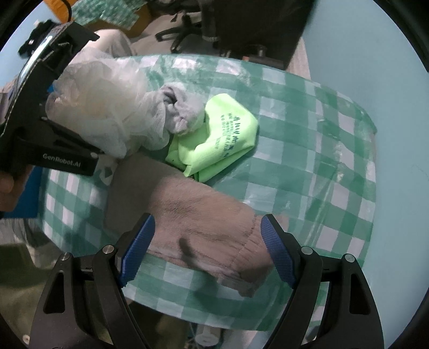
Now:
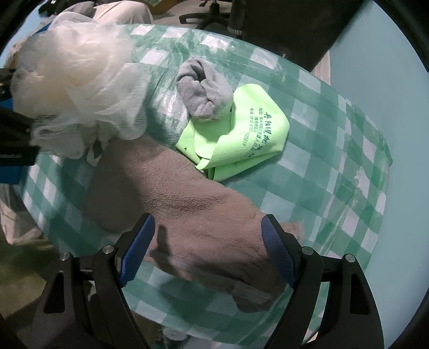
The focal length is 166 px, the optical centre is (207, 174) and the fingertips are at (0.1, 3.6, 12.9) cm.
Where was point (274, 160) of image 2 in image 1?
[250, 154]
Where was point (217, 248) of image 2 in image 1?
[208, 243]
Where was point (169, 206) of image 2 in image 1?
[166, 210]
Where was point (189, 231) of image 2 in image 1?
[184, 230]
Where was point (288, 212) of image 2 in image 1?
[272, 197]
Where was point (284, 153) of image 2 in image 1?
[257, 147]
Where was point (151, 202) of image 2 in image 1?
[153, 208]
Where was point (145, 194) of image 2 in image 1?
[148, 202]
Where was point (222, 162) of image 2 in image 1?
[202, 166]
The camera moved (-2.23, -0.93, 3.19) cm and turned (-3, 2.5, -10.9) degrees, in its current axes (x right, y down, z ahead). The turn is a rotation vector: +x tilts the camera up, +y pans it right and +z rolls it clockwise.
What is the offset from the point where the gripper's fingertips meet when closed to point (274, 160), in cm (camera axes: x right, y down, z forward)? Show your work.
Match in image 1: (250, 154)
Lens distortion: too large to triangulate
Estimated depth ≈ 15.9 cm
Right of the camera ≈ 6.8 cm
Down from the camera ≈ -1.4 cm
From the fingertips = (right, down, depth) - fingertips = (6.8, -1.4, 15.9) - (0.1, 3.6, 12.9) = (6.7, -5.0, 3.0) cm
Between the fingers? no
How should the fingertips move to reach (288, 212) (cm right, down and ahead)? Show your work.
Match in image 1: (272, 197)
Lens distortion: too large to triangulate
Estimated depth ≈ 15.3 cm
Right of the camera ≈ 8.4 cm
Down from the camera ≈ 3.9 cm
From the fingertips = (right, down, depth) - fingertips = (8.4, 3.9, 15.3) - (0.1, 3.6, 12.9) = (8.3, 0.3, 2.4) cm
Between the fingers? no
